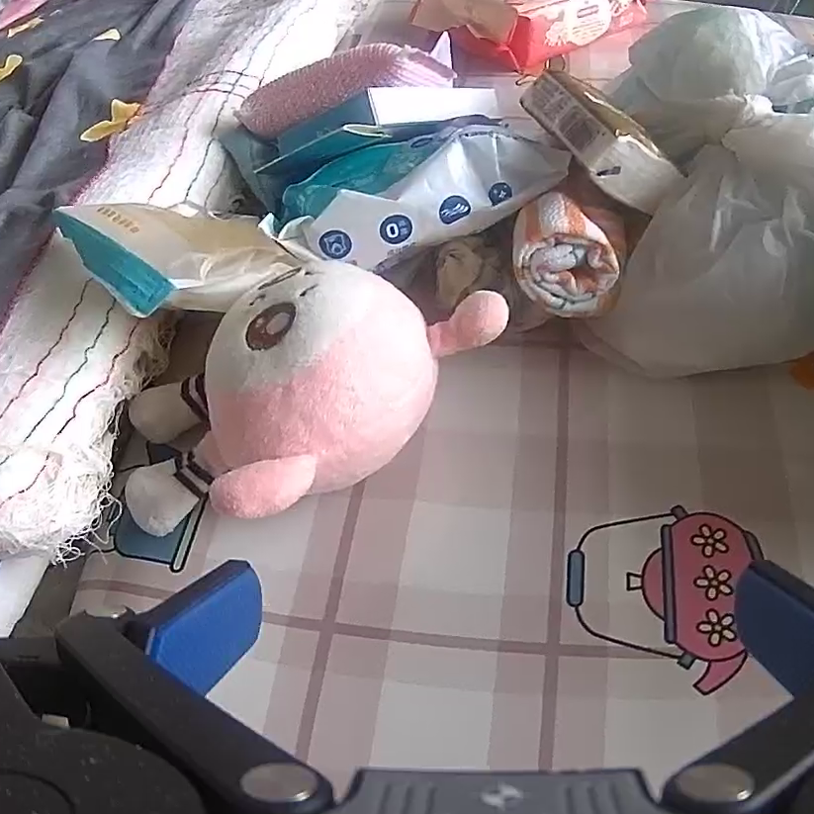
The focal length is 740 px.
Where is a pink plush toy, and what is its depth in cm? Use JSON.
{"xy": [318, 379], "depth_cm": 24.0}
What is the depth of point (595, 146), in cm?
29.5
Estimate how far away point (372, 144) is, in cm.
34.1
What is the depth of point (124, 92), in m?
0.451
